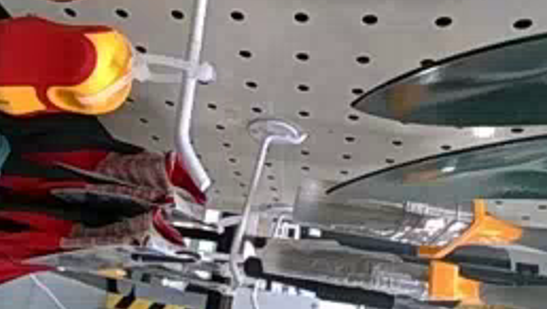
Input: How far into the scene is point column 333, row 176, counting from the camera?
Output: approximately 37.1 centimetres
Input: which of point column 155, row 240 and point column 73, row 102 does the camera see from farther away
Output: point column 155, row 240
Input: closer one? the white hook at pixel column 187, row 98 / point column 374, row 128
Output: the white hook at pixel column 187, row 98
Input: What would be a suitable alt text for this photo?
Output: A sideways view of red and yellow items and other goods hanging by metal hooks on a pale perforated board.
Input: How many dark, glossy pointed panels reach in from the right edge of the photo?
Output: There are two dark, glossy pointed panels.
Input: How far does point column 340, row 45 lie from the point of view of this shot?
Output: approximately 22.1 centimetres
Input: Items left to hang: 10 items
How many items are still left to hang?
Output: 10 items
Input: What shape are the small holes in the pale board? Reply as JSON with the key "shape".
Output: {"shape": "round"}
